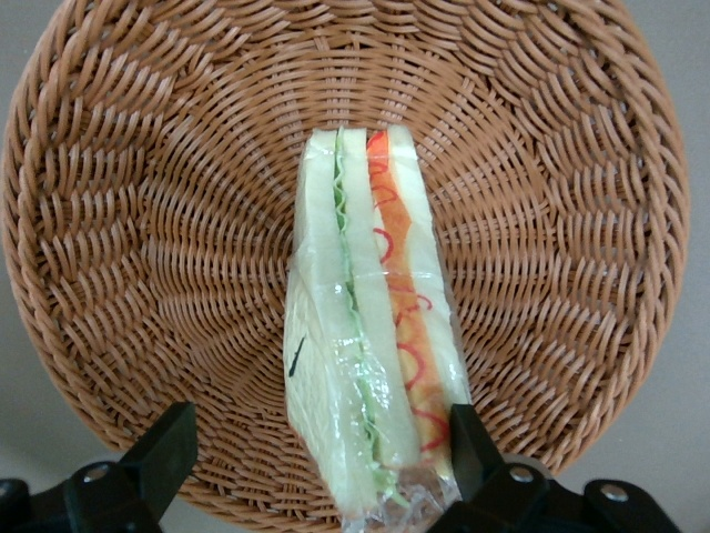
**Question:** What's the as-the-crow-flies distance from pixel (518, 247) to the basket located at (166, 222)?
**Answer:** It's about 7.2 inches.

**Question:** Give me the depth of the basket located at (166, 222).
**Answer:** That's 8.9 inches.

**Question:** how far is pixel (556, 248) from pixel (32, 20) in real life
**Answer:** Roughly 11.3 inches.

**Question:** In this picture, how far from the camera is pixel (32, 20)?
**Answer:** Pixel (32, 20) sits about 8.5 inches away.

